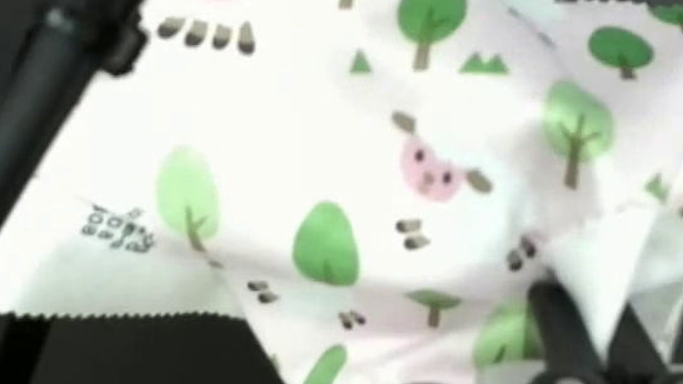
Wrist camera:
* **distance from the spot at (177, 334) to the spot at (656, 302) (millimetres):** 282
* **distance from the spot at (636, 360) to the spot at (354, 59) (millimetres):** 89
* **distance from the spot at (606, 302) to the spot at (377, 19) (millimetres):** 79
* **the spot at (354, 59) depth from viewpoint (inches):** 7.6
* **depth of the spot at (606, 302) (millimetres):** 153
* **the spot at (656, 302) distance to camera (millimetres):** 167
